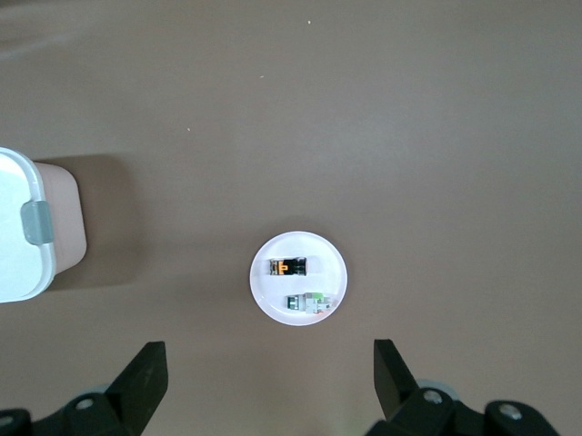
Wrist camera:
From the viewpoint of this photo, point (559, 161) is 26 inches away.
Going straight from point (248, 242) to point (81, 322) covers 15 inches.
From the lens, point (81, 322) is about 28 inches away.
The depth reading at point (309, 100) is 26 inches.
